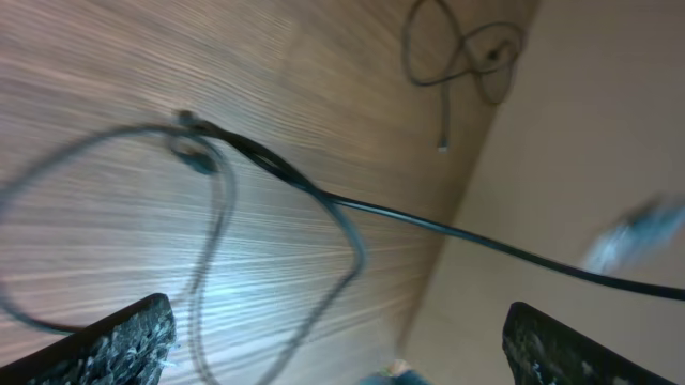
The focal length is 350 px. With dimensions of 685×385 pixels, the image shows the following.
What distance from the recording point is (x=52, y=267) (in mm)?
224

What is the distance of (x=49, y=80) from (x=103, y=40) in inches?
1.45

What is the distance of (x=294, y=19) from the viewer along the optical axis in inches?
11.17

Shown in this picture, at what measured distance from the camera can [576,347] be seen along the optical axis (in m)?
0.07

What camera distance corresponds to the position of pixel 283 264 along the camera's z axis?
0.38m

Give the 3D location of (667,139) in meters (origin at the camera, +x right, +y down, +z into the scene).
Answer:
(0.465, -0.078, 0.493)

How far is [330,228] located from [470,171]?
0.35 m

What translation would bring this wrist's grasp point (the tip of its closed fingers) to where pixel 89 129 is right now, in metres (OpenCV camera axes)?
(-0.156, -0.073, 0.117)

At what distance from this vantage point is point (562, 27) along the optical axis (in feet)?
1.93

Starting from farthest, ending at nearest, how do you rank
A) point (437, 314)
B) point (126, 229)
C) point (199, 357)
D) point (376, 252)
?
point (437, 314), point (376, 252), point (199, 357), point (126, 229)

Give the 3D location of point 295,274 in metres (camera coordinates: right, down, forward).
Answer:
(-0.054, 0.092, 0.396)

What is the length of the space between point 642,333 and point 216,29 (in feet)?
2.16

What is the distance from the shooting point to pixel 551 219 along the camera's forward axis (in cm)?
57.6

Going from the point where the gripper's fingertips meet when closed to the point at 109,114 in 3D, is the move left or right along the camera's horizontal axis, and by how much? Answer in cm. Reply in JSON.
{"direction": "left", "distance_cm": 14.6}

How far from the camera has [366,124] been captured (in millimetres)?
391

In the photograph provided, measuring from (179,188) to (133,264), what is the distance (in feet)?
0.22

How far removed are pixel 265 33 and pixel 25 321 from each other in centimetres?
25.9

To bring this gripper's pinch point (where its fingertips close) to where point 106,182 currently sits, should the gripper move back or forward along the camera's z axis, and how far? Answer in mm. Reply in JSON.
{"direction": "forward", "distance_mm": 133}

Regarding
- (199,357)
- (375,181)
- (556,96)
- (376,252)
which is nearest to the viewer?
(199,357)

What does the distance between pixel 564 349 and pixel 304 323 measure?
1.329ft

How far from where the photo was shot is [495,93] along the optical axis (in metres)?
0.60

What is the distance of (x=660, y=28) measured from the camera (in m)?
0.51

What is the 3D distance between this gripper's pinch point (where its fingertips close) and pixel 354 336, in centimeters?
49.4

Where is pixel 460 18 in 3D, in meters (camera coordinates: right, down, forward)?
(0.153, -0.228, 0.450)

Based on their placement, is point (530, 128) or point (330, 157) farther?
point (530, 128)

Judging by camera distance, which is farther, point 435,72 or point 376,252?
point 376,252

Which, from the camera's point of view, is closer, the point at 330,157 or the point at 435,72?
the point at 330,157
